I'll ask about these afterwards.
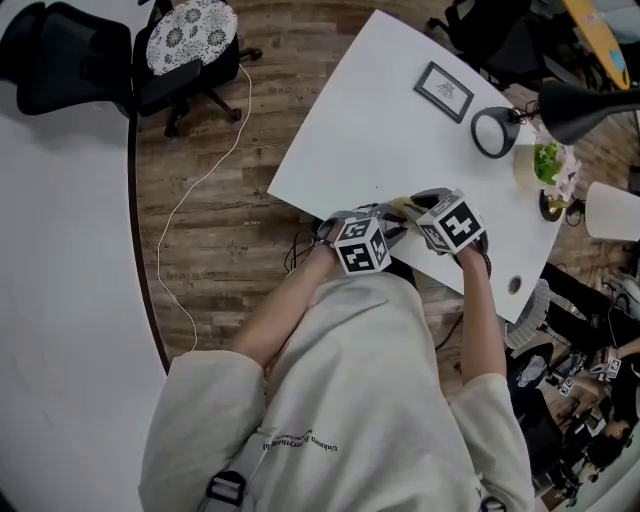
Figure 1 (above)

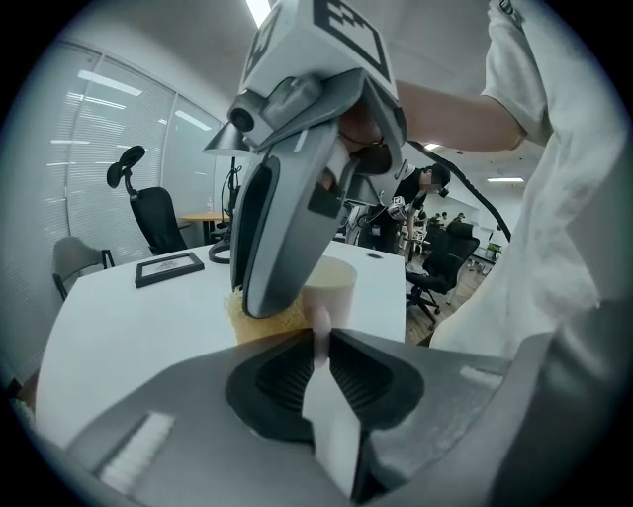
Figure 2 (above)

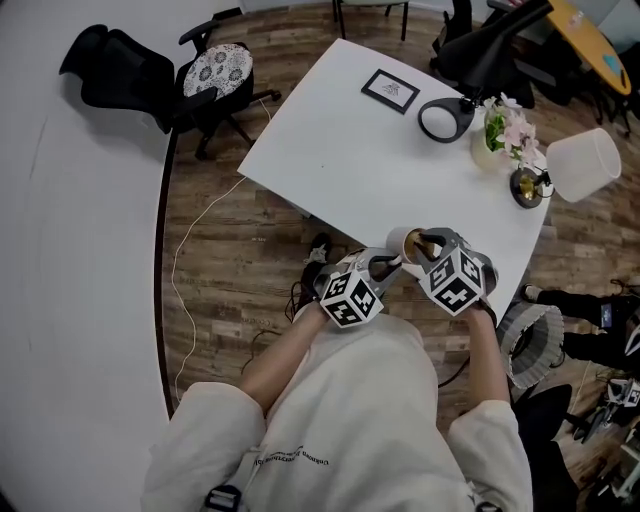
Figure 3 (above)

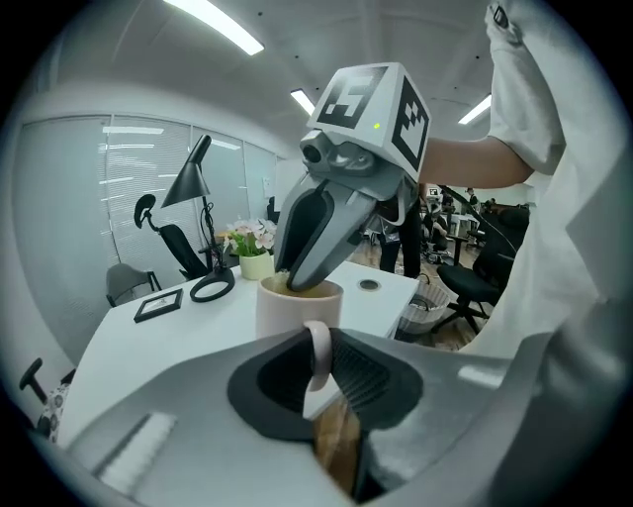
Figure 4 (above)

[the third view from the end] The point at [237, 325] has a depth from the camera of 9.8 centimetres.
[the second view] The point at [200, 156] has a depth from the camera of 168.9 centimetres.
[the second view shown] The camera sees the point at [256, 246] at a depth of 8.8 centimetres.
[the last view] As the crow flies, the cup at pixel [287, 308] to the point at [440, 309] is 109.7 centimetres.
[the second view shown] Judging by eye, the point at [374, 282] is 33.2 centimetres from the camera.
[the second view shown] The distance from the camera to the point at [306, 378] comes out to 6.7 centimetres.
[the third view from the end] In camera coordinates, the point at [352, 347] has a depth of 6.0 centimetres.
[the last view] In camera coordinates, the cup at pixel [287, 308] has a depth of 11.3 centimetres.
